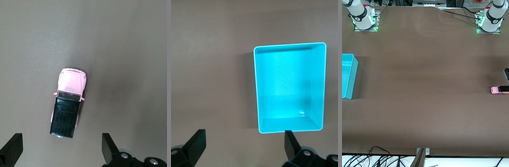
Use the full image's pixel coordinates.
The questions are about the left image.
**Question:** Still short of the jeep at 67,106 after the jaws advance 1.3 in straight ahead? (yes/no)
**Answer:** Yes.

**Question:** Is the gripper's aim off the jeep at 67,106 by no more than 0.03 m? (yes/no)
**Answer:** Yes.

